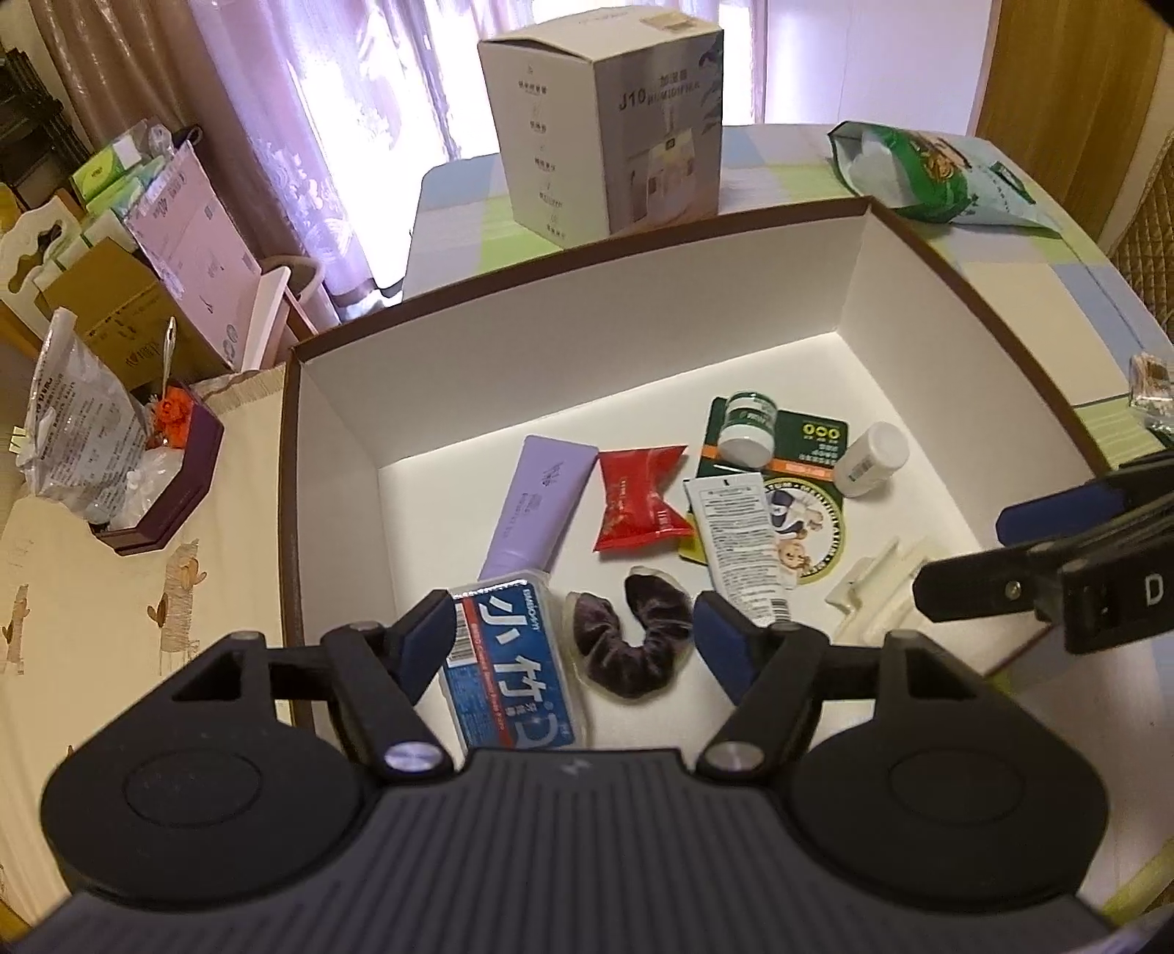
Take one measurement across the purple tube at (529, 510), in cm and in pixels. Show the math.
Physical size: about 3.5 cm
Opposite edges: (505, 502), (566, 523)
Apparent size = sqrt((566 - 505)^2 + (523 - 502)^2) = 65 px
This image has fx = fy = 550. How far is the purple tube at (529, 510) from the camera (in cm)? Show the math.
Distance from the camera = focal length * physical size / apparent size = 550 * 3.5 / 65 = 29.6 cm
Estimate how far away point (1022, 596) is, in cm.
10.0
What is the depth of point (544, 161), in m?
0.367
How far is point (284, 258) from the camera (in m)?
1.400
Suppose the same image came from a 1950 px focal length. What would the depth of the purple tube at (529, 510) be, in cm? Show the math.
Distance from the camera = focal length * physical size / apparent size = 1950 * 3.5 / 65 = 105.0 cm
